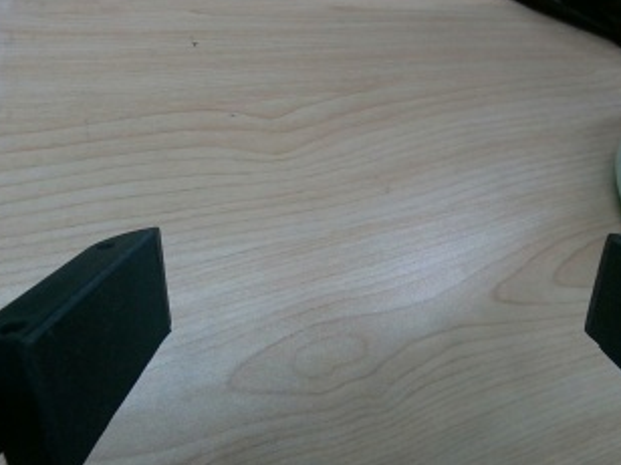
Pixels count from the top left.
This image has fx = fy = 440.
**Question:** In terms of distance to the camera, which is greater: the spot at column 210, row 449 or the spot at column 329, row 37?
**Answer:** The spot at column 329, row 37.

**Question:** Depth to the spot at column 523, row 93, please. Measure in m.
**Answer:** About 0.246m.

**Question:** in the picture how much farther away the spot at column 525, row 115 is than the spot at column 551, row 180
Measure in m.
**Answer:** About 0.032m.

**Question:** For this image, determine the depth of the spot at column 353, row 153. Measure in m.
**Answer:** About 0.200m.

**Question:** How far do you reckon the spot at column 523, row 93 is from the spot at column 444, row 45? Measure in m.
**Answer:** About 0.061m.

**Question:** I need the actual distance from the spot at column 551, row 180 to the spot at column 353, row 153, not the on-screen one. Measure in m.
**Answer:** About 0.095m.

